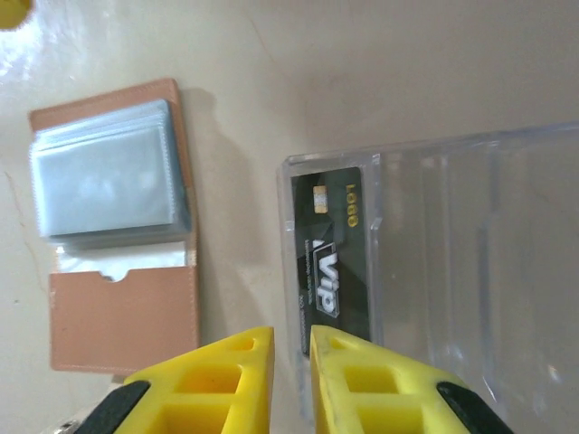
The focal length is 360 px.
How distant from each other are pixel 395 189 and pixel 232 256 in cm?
9.0

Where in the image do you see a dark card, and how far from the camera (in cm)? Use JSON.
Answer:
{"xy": [330, 262], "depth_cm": 14.2}

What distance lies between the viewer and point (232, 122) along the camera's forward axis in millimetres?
182

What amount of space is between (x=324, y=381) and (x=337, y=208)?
77 millimetres

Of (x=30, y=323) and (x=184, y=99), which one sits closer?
(x=184, y=99)

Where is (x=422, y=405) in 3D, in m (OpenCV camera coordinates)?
(0.022, 0.031, 0.057)

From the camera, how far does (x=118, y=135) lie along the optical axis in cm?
19.0

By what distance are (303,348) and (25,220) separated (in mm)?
199

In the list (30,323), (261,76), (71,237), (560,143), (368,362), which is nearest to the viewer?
(368,362)

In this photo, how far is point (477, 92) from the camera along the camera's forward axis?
14.6cm

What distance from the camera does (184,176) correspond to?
190mm

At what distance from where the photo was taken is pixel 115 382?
216 millimetres

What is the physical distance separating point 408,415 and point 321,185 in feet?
0.312

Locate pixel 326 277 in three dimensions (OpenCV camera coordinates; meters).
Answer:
(0.016, 0.025, 0.145)

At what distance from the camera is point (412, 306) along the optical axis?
16.2cm

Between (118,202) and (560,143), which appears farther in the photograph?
(118,202)

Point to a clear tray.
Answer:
(470, 271)

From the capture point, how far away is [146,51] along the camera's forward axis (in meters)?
0.194

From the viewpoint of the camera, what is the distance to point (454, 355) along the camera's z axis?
15.8cm
